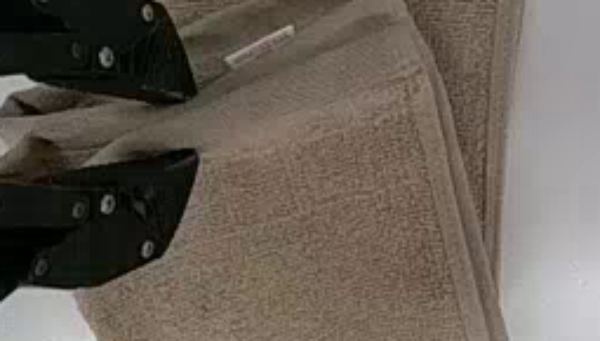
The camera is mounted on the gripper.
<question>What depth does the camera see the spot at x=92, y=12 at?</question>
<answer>That's 156mm.</answer>
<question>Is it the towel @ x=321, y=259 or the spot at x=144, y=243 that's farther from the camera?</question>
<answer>The towel @ x=321, y=259 is more distant.</answer>
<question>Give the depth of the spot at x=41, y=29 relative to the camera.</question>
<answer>About 151mm.</answer>
